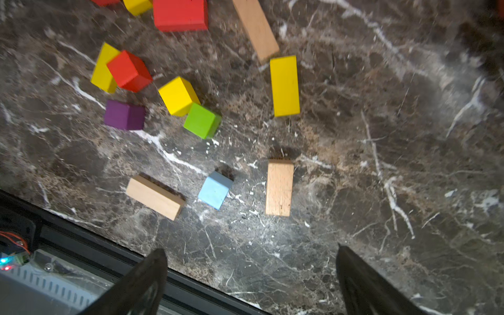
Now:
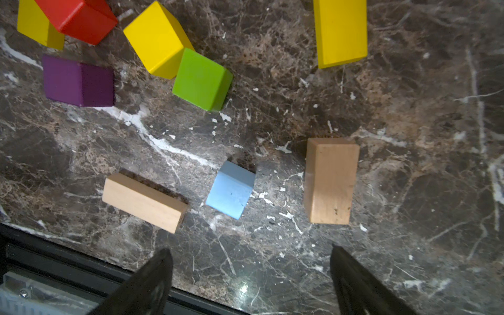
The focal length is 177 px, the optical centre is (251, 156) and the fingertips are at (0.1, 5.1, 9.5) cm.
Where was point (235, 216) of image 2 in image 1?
[218, 211]
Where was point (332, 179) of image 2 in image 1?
[278, 186]
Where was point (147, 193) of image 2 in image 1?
[158, 190]
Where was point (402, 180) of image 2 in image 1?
[330, 191]
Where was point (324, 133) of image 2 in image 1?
[278, 156]
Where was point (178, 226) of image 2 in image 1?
[176, 217]
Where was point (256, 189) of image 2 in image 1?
[233, 192]
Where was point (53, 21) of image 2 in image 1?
[117, 80]
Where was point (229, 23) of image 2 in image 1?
[221, 86]
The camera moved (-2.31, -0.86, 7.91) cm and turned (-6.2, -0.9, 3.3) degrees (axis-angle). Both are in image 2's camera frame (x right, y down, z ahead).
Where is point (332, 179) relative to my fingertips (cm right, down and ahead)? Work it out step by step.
Same point in image 1: (278, 186)
Lens distortion: small
Without the rotation = (278, 186) rotated by (6.2, 0.9, -3.3) degrees = (282, 165)
Shift in x = 282 - 332 = -50 px
Pixels from centre = 282 - 251 = 31 px
Depth = (focal length · move right - pixels from centre · move ahead) / shift = (177 · (-2.31) - 31 · 7.91) / (-50) = (-408.87 - 245.21) / (-50) = -654.08 / (-50) = 13.1 cm
Right of the camera = (x - centre x) · depth / focal length = (332 - 251) · 13.1 / 177 = 6.0 cm
Down from the camera = (y - centre y) · depth / focal length = (179 - 156) · 13.1 / 177 = 1.7 cm
From the fingertips = (right, down, depth) - fingertips = (6.0, 1.7, 13.1) - (0.1, 5.1, 9.5) = (5.9, -3.4, 3.6) cm
Would the fingertips close on that exact spot? no
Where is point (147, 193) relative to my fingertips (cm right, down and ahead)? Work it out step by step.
Same point in image 1: (158, 190)
Lens distortion: small
Without the rotation = (158, 190) rotated by (6.2, 0.9, -3.3) degrees = (164, 175)
Shift in y = 175 - 193 = -18 px
Pixels from centre = 175 - 156 = 19 px
Depth = (focal length · move down - pixels from centre · move ahead) / shift = (177 · (-0.86) - 19 · 7.91) / (-18) = (-152.22 - 150.29) / (-18) = -302.51 / (-18) = 16.8 cm
Right of the camera ≈ -9.8 cm
Down from the camera ≈ 3.3 cm
From the fingertips = (right, down, depth) - fingertips = (-9.8, 3.3, 16.8) - (0.1, 5.1, 9.5) = (-9.9, -1.8, 7.3) cm
Would the fingertips close on that exact spot? no
